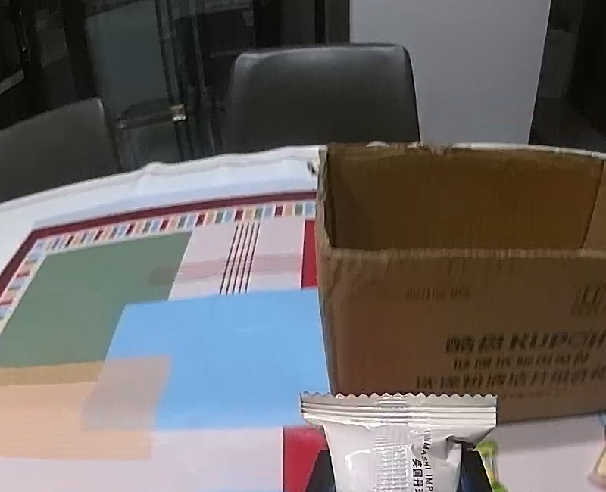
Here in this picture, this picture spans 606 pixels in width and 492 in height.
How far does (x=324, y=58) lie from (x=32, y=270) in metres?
0.66

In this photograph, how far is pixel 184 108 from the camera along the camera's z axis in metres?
1.55

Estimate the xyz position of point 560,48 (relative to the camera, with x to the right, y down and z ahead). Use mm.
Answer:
(1790, -1602, 2906)

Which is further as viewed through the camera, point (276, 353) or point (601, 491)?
point (276, 353)

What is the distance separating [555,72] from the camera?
3020mm

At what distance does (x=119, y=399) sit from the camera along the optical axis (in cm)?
35.7

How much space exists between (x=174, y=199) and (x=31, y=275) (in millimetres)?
221

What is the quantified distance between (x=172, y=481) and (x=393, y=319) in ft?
0.64

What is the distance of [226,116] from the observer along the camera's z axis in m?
0.95

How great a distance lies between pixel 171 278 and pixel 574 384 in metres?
0.39

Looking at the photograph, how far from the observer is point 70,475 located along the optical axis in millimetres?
300

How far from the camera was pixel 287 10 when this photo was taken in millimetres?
1341

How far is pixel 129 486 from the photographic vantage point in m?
0.29

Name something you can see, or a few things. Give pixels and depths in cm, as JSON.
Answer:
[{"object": "silver-white snack packet", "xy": [395, 491], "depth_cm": 8.8}, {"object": "patterned tablecloth", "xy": [101, 323], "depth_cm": 43.9}, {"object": "open cardboard box", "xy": [502, 309], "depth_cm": 22.8}]

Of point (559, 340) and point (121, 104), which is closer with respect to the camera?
point (559, 340)

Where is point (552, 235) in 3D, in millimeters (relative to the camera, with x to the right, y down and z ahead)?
(211, -16, 359)

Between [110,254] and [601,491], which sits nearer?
[601,491]

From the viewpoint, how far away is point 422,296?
226mm
